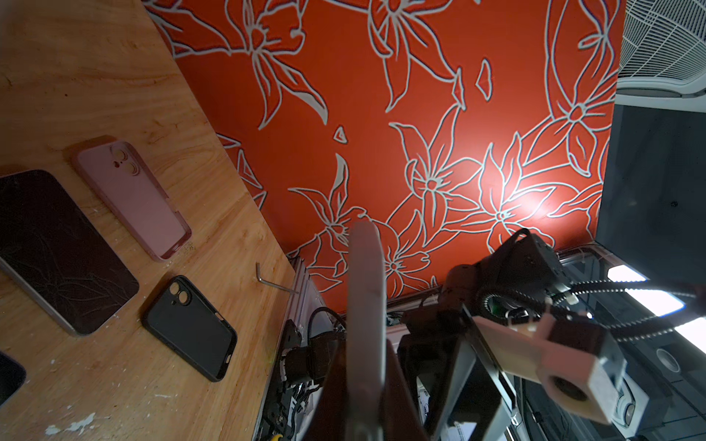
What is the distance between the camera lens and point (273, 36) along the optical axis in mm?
539

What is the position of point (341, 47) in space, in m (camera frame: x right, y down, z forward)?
(-0.038, -0.343, 0.552)

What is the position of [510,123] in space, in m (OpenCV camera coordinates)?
(0.388, -0.213, 0.635)

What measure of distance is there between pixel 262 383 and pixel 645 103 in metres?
2.445

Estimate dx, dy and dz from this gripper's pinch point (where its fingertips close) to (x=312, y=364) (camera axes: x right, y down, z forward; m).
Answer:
(-0.089, 0.227, 0.389)

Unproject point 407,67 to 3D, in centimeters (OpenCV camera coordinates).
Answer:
(11.4, -31.2, 57.3)

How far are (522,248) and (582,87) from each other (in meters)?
0.614

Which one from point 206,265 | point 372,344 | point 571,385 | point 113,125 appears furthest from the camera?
point 206,265

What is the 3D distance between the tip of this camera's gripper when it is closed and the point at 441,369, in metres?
0.138

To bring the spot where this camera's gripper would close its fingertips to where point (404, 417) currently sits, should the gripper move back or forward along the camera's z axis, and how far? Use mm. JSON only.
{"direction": "back", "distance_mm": 33}

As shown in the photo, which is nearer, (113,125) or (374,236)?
(374,236)

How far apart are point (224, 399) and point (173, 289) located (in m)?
0.173

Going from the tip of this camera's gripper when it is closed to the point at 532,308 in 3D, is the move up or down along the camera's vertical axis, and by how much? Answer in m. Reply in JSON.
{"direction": "down", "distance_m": 0.028}

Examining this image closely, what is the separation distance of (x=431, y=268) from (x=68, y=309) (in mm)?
802

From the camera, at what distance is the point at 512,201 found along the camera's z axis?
736 millimetres

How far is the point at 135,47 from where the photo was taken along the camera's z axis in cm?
39.7

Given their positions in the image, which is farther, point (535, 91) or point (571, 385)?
point (535, 91)

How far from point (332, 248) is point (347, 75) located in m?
0.459

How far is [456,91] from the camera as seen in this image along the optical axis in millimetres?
597

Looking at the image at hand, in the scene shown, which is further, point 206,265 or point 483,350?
point 206,265

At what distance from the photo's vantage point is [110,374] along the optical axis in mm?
250

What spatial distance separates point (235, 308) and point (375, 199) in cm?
43.1

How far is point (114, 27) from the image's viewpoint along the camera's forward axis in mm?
373

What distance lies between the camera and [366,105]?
605 mm

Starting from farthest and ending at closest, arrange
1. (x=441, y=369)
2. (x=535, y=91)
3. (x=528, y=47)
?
(x=535, y=91) > (x=528, y=47) > (x=441, y=369)

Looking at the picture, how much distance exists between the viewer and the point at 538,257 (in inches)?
9.14

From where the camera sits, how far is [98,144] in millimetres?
302
